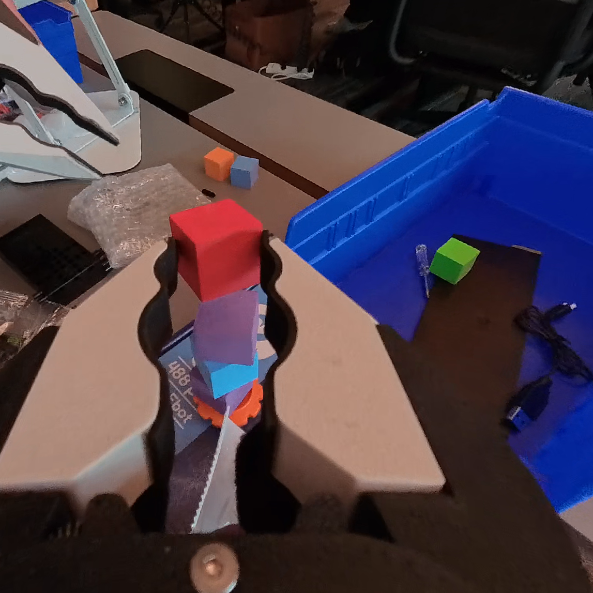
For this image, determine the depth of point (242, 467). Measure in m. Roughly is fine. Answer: Depth: 0.21 m.
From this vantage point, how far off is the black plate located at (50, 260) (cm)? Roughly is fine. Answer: Somewhere near 35 cm.
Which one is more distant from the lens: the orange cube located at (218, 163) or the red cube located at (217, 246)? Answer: The farther one is the orange cube.
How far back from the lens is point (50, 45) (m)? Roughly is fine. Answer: Its depth is about 0.55 m.
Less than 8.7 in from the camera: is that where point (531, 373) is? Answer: No.
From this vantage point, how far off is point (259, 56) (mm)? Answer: Roughly 2207 mm.
